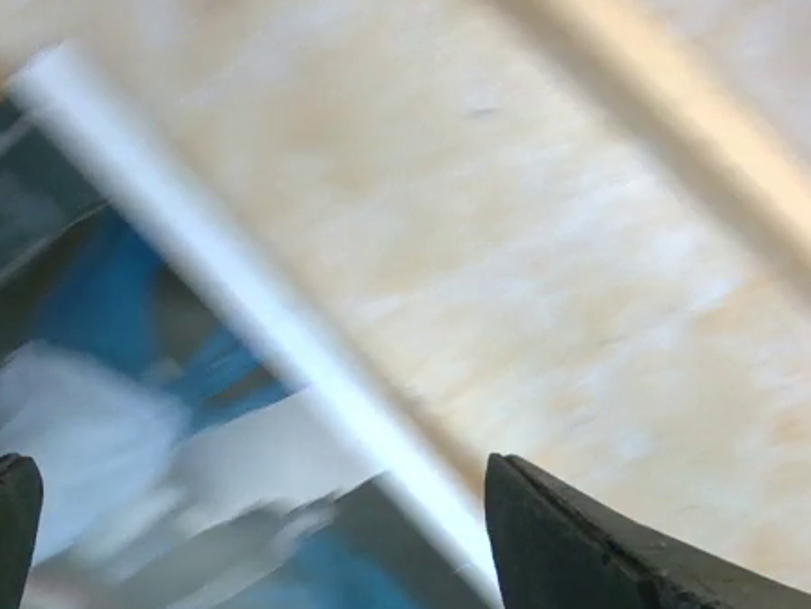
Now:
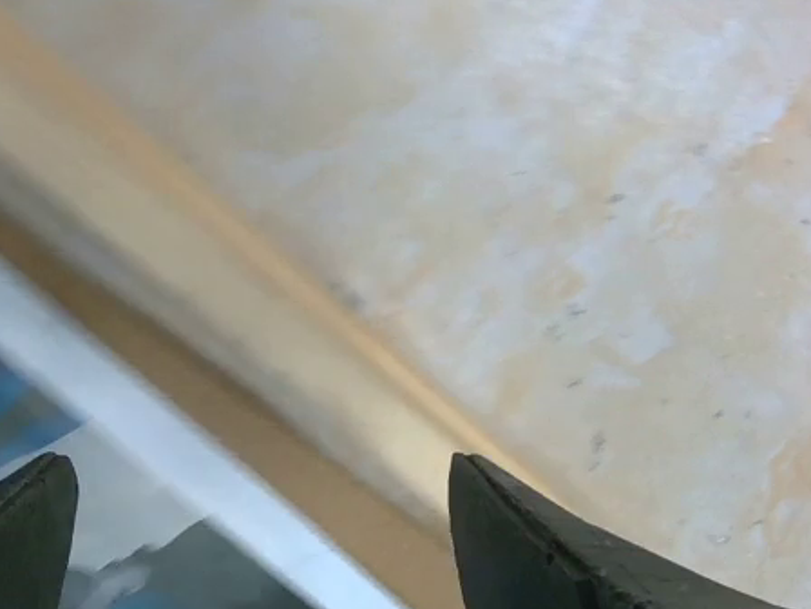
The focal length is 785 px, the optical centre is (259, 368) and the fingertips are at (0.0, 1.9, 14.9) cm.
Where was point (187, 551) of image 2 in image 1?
[362, 500]
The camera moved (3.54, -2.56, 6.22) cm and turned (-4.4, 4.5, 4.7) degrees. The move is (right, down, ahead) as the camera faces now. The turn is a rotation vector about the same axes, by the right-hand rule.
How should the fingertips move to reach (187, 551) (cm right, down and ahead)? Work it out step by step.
Match in image 1: (362, 500)
Lens distortion: small
With the camera's turn undone = (362, 500) rotated by (4.4, -4.5, -4.7) degrees = (307, 432)
Shift in x = 307 - 187 = 120 px
Pixels from centre = 307 - 259 = 48 px
Depth = (focal length × move right - pixels from centre × move ahead) / shift = (785 × 3.54 - 48 × 6.22) / 120 = (2778.9 - 298.56) / 120 = 2480.34 / 120 = 20.7 cm
Right of the camera = (x - centre x) × depth / focal length = (187 - 259) × 20.7 / 785 = -1.9 cm
Down from the camera = (y - centre y) × depth / focal length = (551 - 368) × 20.7 / 785 = 4.8 cm
Offset = (right, down, depth) - fingertips = (-1.9, 4.8, 20.7) - (0.0, 1.9, 14.9) = (-1.9, 2.9, 5.8) cm
Between the fingers? no
